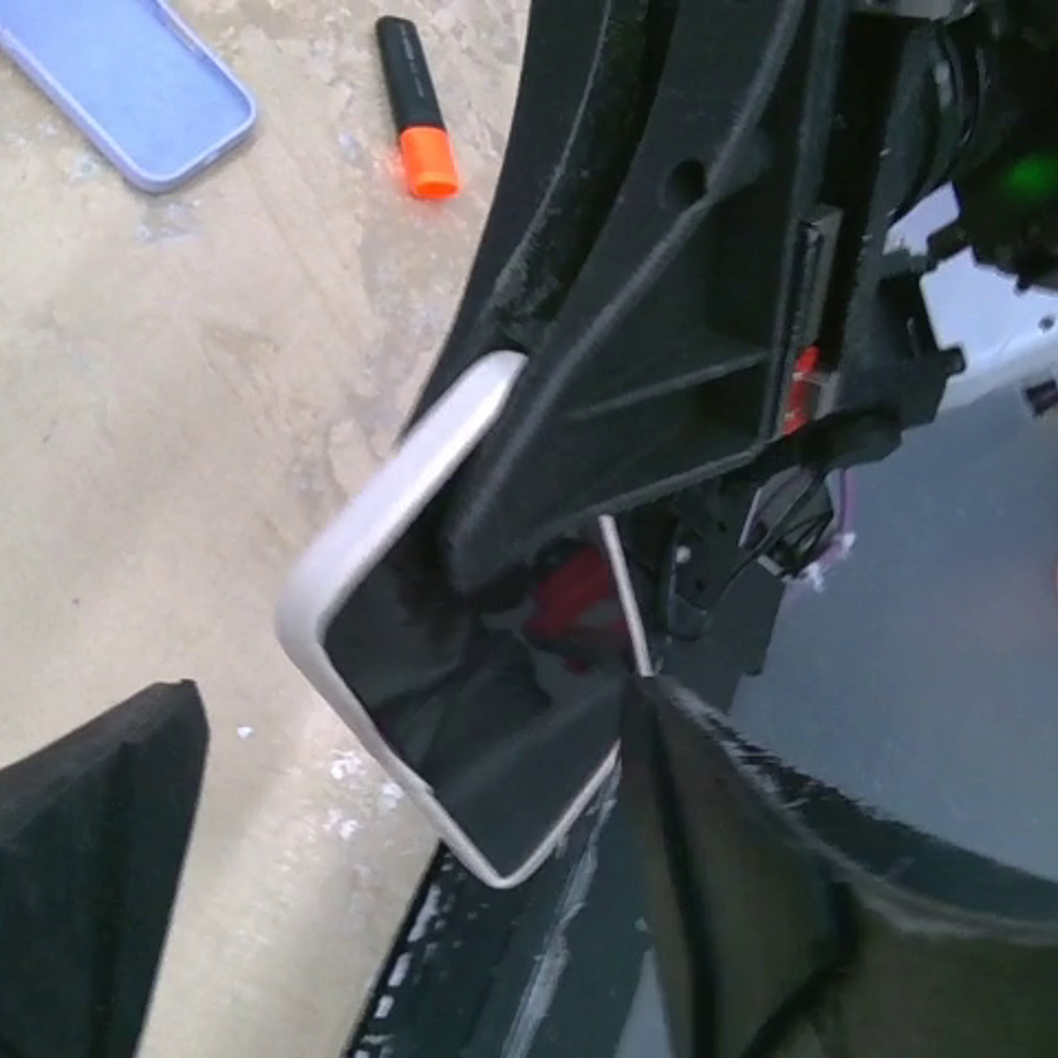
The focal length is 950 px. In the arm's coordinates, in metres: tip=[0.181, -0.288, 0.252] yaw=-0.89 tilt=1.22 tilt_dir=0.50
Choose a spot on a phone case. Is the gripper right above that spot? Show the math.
Phone case: pixel (109, 54)
Spot straight below the gripper: (344, 724)
Offset right in the image ≈ -0.054 m
Offset up in the image ≈ 0.324 m
Image right, in the arm's axes = (cos(yaw), sin(yaw)) = (cos(-0.89), sin(-0.89)) = (0.629, -0.777)
Image up, in the arm's axes = (-sin(yaw), cos(yaw)) = (0.777, 0.629)
Move = offset right · image right + offset up · image up = -0.054 · (0.629, -0.777) + 0.324 · (0.777, 0.629) = (0.218, 0.246) m
New position = tip + move = (0.181, -0.288) + (0.218, 0.246) = (0.399, -0.042) m
Length of the move = √(0.218² + 0.246²) = 0.329 m
Lined up (within 0.02 m)? 0.329 ≥ 0.02, so no
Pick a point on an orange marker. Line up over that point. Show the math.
Orange marker: pixel (433, 181)
Spot straight below the gripper: (344, 724)
Offset right in the image ≈ 0.106 m
Offset up in the image ≈ 0.310 m
Image right, in the arm's axes = (cos(yaw), sin(yaw)) = (cos(-0.89), sin(-0.89)) = (0.629, -0.777)
Image up, in the arm's axes = (-sin(yaw), cos(yaw)) = (0.777, 0.629)
Move = offset right · image right + offset up · image up = 0.106 · (0.629, -0.777) + 0.310 · (0.777, 0.629) = (0.308, 0.113) m
New position = tip + move = (0.181, -0.288) + (0.308, 0.113) = (0.489, -0.175) m
Length of the move = √(0.308² + 0.113²) = 0.328 m
Lined up already (within 0.02 m)? 0.328 ≥ 0.02, so no
